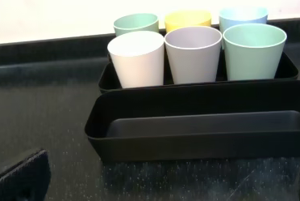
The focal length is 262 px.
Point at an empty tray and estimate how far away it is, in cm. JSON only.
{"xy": [213, 148], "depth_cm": 26.5}
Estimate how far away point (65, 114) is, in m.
0.376
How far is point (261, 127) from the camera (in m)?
0.309
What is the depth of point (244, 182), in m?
0.259
